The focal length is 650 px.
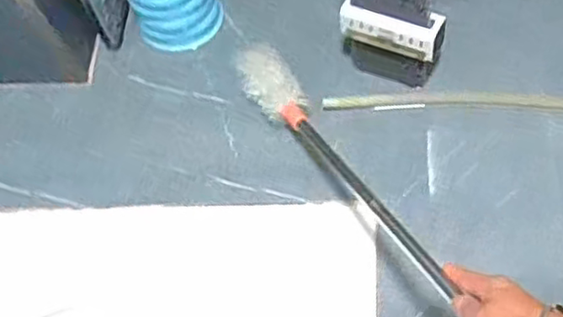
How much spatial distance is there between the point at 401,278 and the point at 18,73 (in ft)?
2.02

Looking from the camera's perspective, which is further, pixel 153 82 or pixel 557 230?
pixel 153 82

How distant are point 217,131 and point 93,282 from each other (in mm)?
254

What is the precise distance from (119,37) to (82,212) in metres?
0.27

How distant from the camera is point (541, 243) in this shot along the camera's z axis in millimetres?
776

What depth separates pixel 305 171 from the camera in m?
0.86

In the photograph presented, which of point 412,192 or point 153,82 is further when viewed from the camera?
point 153,82

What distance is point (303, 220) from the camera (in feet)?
2.78

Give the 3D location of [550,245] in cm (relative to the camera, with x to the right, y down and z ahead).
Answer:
(33.7, 10.9, 77.1)

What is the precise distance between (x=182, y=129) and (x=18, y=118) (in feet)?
0.76

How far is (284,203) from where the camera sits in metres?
0.86

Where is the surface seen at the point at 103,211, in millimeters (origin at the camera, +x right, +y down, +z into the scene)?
(-228, 72, 897)

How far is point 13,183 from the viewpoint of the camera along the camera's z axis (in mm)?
930

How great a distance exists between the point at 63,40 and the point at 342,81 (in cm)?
39.6

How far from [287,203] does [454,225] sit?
0.719ft

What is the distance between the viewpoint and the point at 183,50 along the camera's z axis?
1.01m

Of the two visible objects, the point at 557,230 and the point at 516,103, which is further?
the point at 516,103

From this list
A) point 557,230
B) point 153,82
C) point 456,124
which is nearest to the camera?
point 557,230

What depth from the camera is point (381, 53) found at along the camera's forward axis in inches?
34.93

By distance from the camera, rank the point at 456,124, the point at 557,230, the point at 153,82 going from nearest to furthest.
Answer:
the point at 557,230, the point at 456,124, the point at 153,82

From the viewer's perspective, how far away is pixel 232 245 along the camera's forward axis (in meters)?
0.86

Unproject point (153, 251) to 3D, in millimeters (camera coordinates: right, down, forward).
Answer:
(-164, 124, 883)

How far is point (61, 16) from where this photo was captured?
2.964 feet
